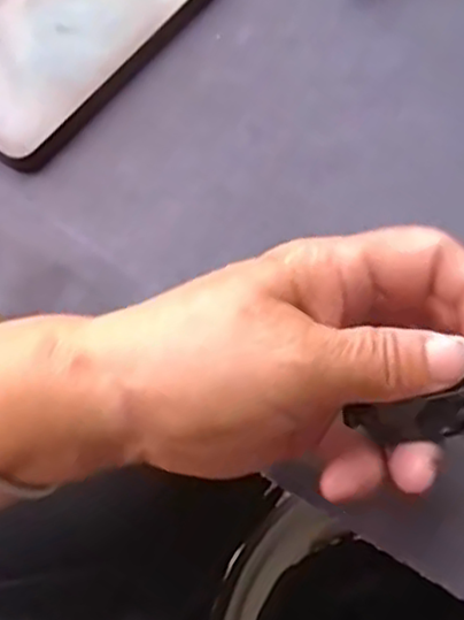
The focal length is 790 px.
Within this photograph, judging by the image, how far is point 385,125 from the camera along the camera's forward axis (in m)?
0.359

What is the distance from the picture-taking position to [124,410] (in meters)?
0.228

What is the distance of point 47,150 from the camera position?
1.165 ft

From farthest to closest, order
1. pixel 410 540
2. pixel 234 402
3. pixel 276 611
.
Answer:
1. pixel 276 611
2. pixel 410 540
3. pixel 234 402

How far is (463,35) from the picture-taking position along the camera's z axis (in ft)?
1.239

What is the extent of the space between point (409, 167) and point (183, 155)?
0.329 feet

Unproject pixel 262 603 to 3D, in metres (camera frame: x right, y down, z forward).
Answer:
(0.028, 0.273, 0.726)

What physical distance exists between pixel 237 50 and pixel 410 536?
0.232 m

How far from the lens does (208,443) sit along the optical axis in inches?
9.08

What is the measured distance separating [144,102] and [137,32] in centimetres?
3.6

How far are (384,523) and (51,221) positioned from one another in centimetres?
18.8

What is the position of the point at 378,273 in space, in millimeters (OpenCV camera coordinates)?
(45, -11, 244)

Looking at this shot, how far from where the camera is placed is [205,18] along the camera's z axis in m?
0.383

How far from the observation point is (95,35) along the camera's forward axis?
371 millimetres

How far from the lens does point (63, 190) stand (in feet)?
1.152

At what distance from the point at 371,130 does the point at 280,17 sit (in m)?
0.076

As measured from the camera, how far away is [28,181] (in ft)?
1.165

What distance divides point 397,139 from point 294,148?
0.046 metres

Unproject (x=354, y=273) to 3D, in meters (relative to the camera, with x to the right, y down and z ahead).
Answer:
(0.037, -0.011, 0.241)

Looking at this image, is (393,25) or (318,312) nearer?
(318,312)

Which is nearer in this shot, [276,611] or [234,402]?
[234,402]

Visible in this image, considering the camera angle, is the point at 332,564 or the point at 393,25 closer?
the point at 393,25

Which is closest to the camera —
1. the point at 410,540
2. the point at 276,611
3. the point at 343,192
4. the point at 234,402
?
the point at 234,402
